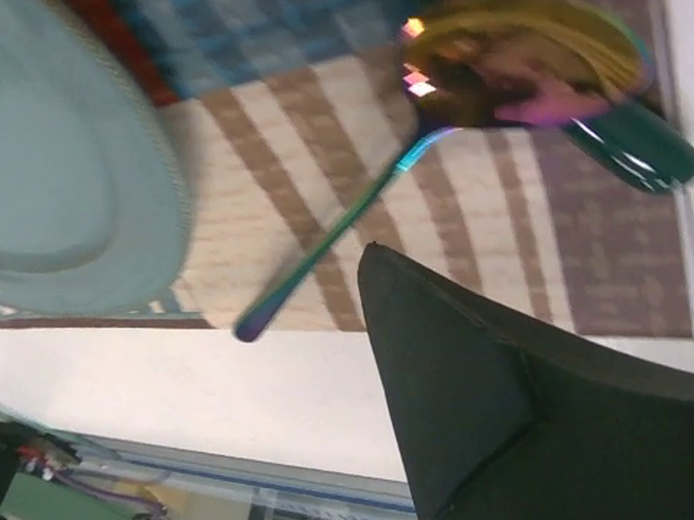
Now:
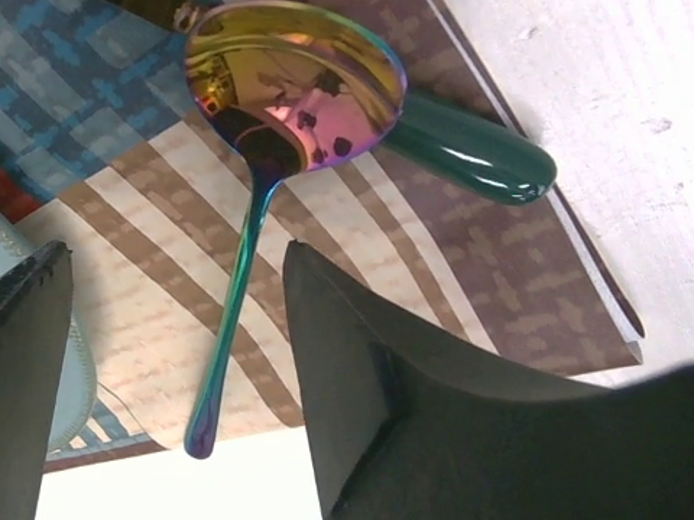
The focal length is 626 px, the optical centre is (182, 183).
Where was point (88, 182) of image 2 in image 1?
[234, 91]
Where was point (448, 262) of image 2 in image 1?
[554, 225]
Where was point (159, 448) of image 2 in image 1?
[208, 326]
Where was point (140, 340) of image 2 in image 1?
[224, 234]
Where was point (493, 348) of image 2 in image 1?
[565, 304]
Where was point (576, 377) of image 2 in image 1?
[624, 339]
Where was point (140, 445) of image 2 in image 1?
[190, 321]
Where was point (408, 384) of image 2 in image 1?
on the gripper
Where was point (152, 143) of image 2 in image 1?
[315, 69]
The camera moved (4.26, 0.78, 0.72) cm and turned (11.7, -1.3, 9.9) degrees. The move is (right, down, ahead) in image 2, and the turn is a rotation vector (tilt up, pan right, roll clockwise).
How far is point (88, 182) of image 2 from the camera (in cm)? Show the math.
Match in image 1: (234, 91)
Lens distortion: small
Corrected for the turn = (234, 91) rotated by (-11.7, 1.3, -9.9) degrees = (242, 210)
Shift in x = 242 - 88 = 154 px
Pixels from centre = 242 - 182 = 60 px
Depth = (focal length * move right - pixels from centre * move ahead) / shift = (626 * 4.26 - 60 * 0.72) / 154 = (2666.76 - 43.2) / 154 = 2623.56 / 154 = 17.0 cm
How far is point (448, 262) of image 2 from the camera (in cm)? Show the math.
Match in image 1: (554, 225)
Lens distortion: small
Corrected for the turn = (554, 225) rotated by (-11.7, 1.3, -9.9) degrees = (596, 288)
Shift in x = 596 - 448 = 148 px
Pixels from centre = 596 - 182 = 414 px
Depth = (focal length * move right - pixels from centre * move ahead) / shift = (626 * 4.26 - 414 * 0.72) / 148 = (2666.76 - 298.08) / 148 = 2368.68 / 148 = 16.0 cm
